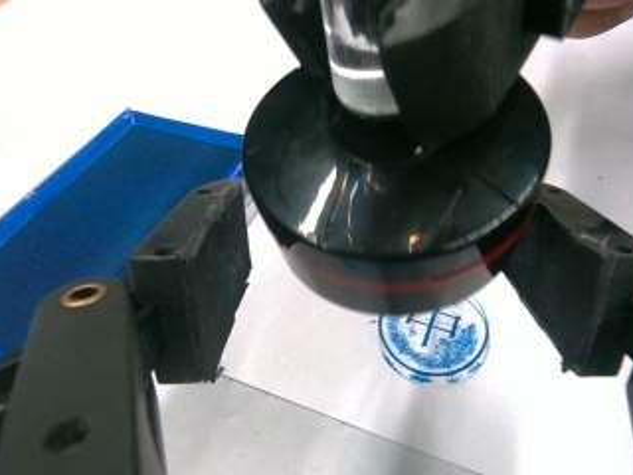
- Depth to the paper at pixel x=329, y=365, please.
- 14.9 centimeters
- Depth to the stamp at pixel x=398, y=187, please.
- 6.4 centimeters
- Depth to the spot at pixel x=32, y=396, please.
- 5.1 centimeters
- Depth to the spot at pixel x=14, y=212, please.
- 19.1 centimeters
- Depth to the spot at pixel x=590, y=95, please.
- 22.7 centimeters
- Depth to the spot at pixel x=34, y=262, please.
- 17.6 centimeters
